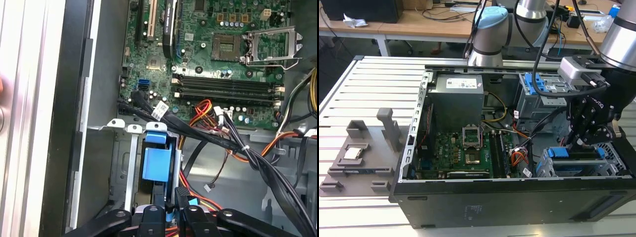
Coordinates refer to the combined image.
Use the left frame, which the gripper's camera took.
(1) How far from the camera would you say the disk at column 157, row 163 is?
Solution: Roughly 162 mm.
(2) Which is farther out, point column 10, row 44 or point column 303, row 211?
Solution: Probably point column 10, row 44.
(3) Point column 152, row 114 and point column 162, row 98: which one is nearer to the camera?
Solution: That would be point column 152, row 114.
